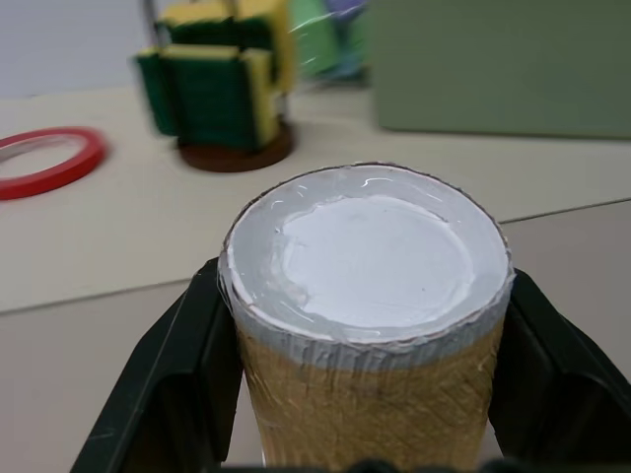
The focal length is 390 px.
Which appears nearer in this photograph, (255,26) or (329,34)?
(255,26)

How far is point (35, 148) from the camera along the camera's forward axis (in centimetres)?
37.7

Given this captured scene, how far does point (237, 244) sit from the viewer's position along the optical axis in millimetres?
71

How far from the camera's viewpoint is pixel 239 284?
0.065 meters

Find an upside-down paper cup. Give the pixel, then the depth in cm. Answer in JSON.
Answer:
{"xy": [368, 324], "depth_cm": 5.9}

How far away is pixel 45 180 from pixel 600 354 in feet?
1.220

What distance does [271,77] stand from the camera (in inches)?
12.71

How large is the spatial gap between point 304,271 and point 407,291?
18 mm

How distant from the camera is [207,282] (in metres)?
0.077

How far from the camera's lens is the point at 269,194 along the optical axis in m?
0.082

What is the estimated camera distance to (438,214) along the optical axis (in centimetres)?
7.7

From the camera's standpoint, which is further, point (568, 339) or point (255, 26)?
point (255, 26)

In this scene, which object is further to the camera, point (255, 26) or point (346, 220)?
point (255, 26)

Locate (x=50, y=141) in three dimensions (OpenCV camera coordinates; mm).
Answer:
(-265, -96, 383)

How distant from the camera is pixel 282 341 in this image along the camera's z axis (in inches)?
2.34

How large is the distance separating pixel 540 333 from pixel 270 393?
0.046m

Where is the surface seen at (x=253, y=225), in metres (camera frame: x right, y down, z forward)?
(-0.012, -0.002, 0.075)

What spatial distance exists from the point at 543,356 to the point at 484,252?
0.063 ft
